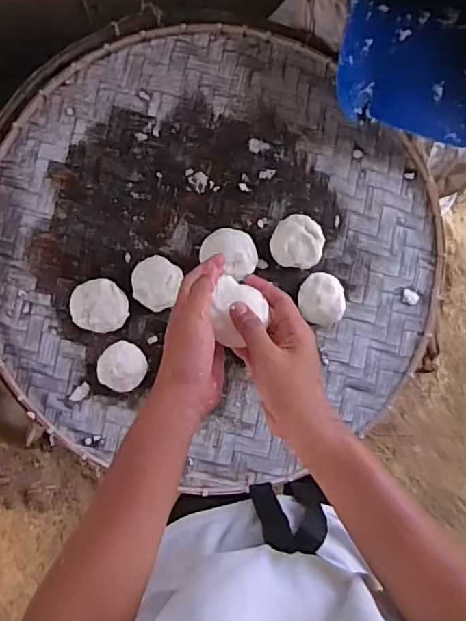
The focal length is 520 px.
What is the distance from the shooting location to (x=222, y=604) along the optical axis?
1.152ft

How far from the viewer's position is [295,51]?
32.79 inches

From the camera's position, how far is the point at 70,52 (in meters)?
0.828

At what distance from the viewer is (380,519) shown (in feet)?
1.412

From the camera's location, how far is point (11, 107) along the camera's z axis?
81.0 cm

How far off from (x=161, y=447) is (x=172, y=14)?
0.878m

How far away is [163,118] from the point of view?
810mm

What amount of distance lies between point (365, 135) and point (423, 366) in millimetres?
452

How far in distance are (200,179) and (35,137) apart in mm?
270

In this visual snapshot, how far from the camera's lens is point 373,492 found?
433 millimetres

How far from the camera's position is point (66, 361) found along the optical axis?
78.6cm

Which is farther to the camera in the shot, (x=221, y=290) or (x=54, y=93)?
(x=54, y=93)

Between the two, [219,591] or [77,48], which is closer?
[219,591]

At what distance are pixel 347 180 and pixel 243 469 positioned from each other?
47.2 centimetres

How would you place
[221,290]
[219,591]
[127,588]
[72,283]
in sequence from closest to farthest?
[219,591] < [127,588] < [221,290] < [72,283]

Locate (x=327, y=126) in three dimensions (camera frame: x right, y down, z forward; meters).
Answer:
(0.149, -0.292, 0.818)

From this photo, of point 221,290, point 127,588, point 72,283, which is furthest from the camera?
point 72,283

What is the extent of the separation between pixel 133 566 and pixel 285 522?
0.207m

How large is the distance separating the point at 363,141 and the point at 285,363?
0.503 meters

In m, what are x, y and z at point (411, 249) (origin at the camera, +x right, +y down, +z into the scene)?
(0.281, -0.096, 0.820)

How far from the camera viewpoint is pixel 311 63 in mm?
833

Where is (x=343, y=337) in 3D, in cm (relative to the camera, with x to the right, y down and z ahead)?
(16.9, 4.1, 79.5)
